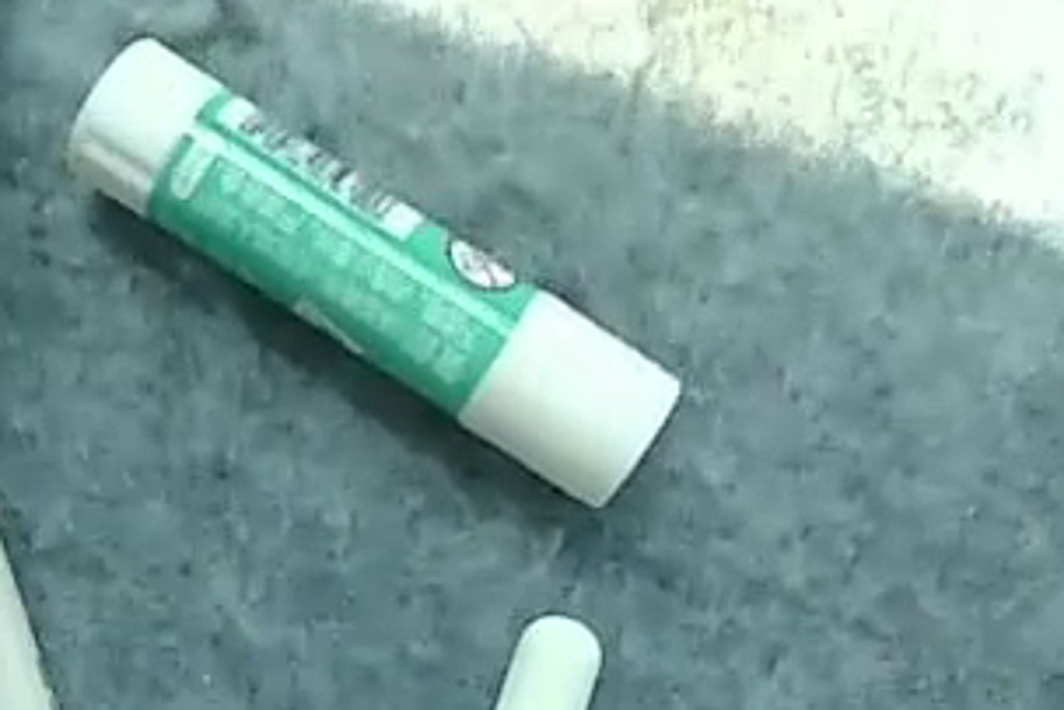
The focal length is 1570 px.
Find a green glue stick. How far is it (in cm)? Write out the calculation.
Pixel: (491, 348)
Edge pixels: (92, 90), (644, 448)
Span in the image = sqrt((644 - 92)^2 + (448 - 90)^2) = 658 px
Real span ≈ 8.0 cm
Depth = focal length * real span / span in the image = 1570 * 8.0 / 658 = 19.1 cm
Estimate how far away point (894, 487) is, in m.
0.21
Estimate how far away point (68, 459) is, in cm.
20.8
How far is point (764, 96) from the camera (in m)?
0.21
